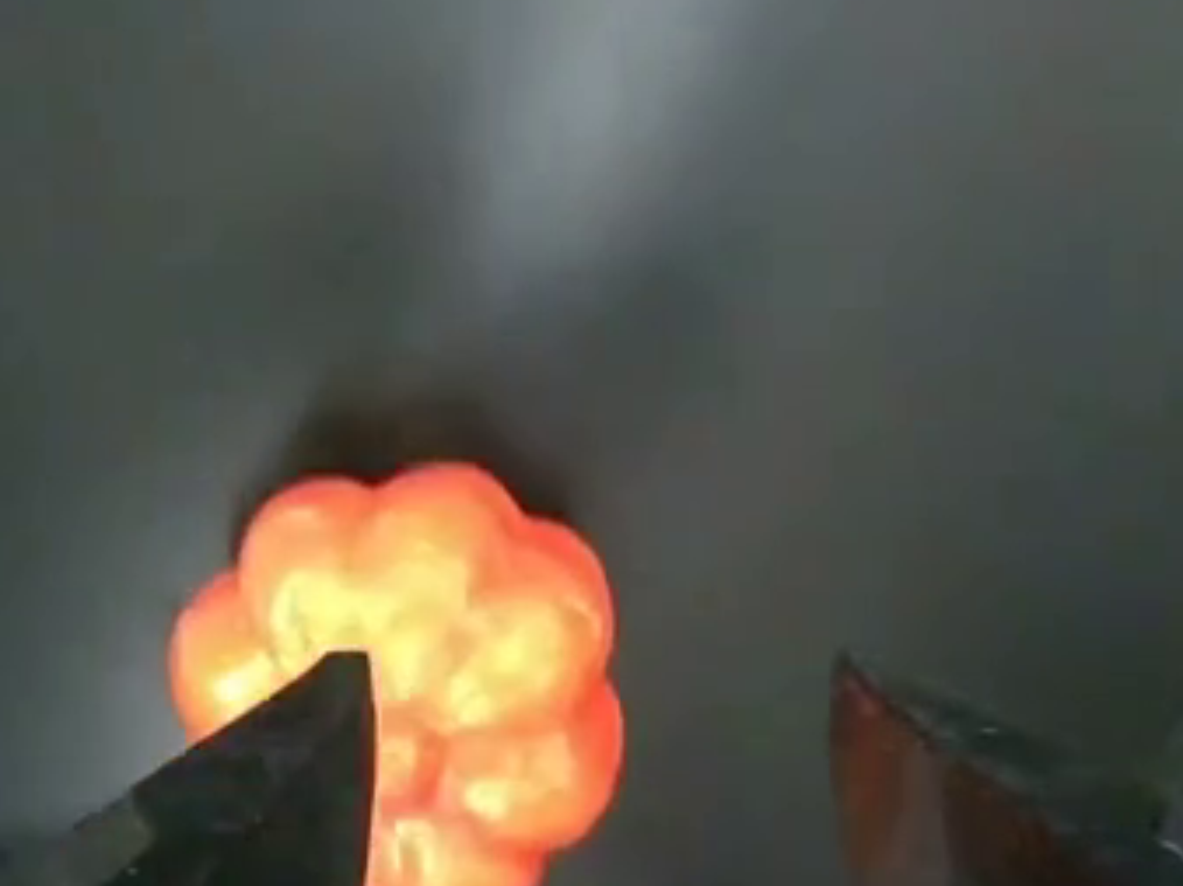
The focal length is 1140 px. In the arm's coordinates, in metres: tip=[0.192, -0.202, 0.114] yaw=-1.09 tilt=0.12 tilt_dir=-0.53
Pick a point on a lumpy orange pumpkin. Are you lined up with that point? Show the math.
Lumpy orange pumpkin: at (414, 695)
Going straight down, the gripper lands at: (497, 426)
Error right in the image: about -0.018 m
Error up in the image: about -0.029 m
Image right, in the arm's axes = (cos(yaw), sin(yaw)) = (cos(-1.09), sin(-1.09)) = (0.462, -0.887)
Image up, in the arm's axes = (-sin(yaw), cos(yaw)) = (0.887, 0.462)
Move = error right * image right + error up * image up = -0.018 * (0.462, -0.887) + (-0.029) * (0.887, 0.462) = (-0.034, 0.003) m
Target = tip + move = (0.192, -0.202) + (-0.034, 0.003) = (0.158, -0.199) m
Length of the move = sqrt((-0.034)^2 + 0.003^2) = 0.034 m
Lined up (within 0.02 m)? 0.034 >= 0.02, so no
